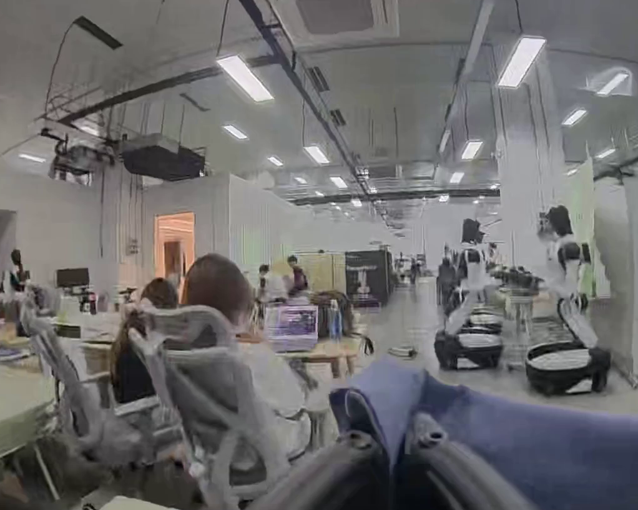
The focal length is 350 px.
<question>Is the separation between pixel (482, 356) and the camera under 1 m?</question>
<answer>no</answer>
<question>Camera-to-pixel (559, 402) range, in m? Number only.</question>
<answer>2.1</answer>
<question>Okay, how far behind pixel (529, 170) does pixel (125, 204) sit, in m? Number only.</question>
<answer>1.8</answer>
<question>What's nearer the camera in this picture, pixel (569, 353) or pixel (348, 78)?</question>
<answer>pixel (569, 353)</answer>
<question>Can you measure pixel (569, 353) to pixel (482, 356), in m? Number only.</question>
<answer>1.0</answer>
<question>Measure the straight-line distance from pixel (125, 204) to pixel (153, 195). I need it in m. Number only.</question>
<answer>0.6</answer>
